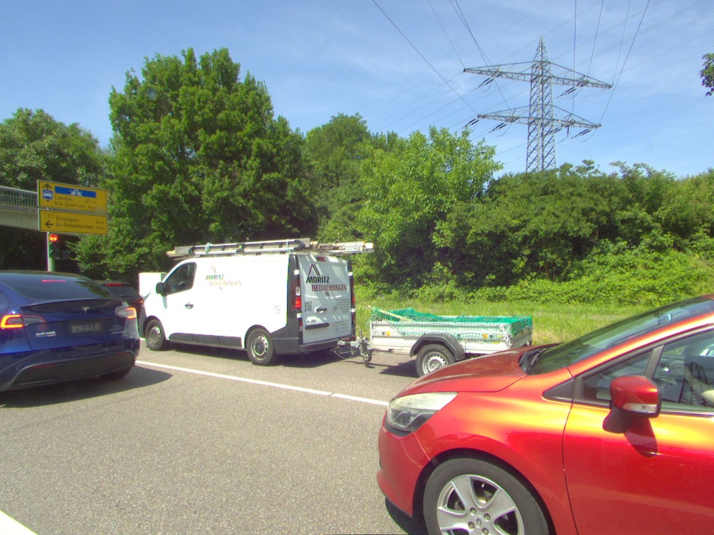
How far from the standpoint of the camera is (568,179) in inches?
698

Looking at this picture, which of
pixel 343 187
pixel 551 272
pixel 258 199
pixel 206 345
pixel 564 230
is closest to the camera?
pixel 206 345

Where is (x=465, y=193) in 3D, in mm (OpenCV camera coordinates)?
(4731, -3124, 19034)

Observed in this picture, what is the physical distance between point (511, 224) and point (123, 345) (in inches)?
590

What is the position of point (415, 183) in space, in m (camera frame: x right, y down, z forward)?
(2.46, -3.41, 18.45)

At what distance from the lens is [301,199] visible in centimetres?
2533

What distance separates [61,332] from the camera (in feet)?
16.9

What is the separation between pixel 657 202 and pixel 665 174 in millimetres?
1266

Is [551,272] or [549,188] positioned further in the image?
[549,188]

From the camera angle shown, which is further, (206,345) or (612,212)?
(612,212)

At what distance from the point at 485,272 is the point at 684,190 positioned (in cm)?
831

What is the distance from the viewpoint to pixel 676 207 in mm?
16541

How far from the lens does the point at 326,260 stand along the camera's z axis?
317 inches

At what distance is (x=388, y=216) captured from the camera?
66.0 ft

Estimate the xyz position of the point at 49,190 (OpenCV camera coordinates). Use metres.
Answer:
(-14.56, -3.52, 21.31)

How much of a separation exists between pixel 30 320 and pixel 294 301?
11.5 ft

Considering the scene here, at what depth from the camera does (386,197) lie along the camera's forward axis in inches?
883

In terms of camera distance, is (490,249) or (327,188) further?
(327,188)

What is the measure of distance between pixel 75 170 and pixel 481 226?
33.6 m

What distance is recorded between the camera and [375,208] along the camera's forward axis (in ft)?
73.2

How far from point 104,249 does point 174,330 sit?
25.1m

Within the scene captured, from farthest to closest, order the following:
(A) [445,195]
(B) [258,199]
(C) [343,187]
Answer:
(C) [343,187] → (B) [258,199] → (A) [445,195]

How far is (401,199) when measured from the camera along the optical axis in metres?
18.2
